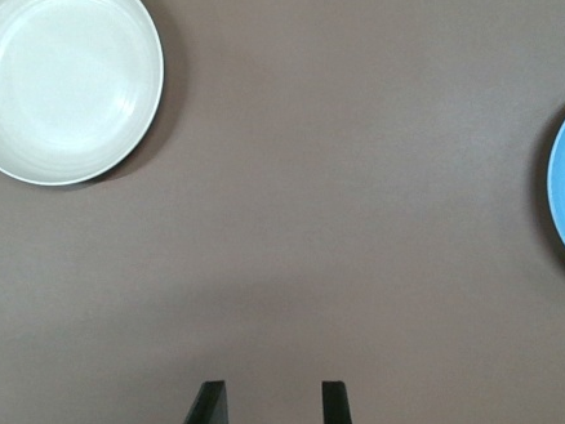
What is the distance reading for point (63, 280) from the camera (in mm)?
473

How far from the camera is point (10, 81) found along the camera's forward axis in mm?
477

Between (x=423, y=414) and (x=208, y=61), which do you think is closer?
(x=423, y=414)

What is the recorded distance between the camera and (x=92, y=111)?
46.7 cm

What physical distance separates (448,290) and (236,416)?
0.221 metres

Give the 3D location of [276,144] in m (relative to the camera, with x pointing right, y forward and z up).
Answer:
(-0.005, 0.448, 0.060)

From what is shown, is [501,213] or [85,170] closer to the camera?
[501,213]

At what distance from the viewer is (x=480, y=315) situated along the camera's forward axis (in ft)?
1.383

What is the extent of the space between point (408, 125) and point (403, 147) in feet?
0.064

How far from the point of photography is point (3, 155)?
0.465 m

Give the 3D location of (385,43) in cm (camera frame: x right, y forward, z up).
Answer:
(9.0, 43.7, 14.8)

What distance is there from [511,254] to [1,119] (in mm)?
477

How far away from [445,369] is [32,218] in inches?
15.84

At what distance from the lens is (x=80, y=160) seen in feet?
1.527

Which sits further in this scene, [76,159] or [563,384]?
[76,159]

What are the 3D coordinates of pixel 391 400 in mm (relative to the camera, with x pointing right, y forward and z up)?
(96, 431, -166)

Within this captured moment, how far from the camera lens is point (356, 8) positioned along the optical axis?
1.445 ft

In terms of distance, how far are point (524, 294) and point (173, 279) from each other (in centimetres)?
31.0

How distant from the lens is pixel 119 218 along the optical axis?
46.7 cm

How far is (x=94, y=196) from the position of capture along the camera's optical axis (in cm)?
47.0

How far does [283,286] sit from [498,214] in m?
0.198
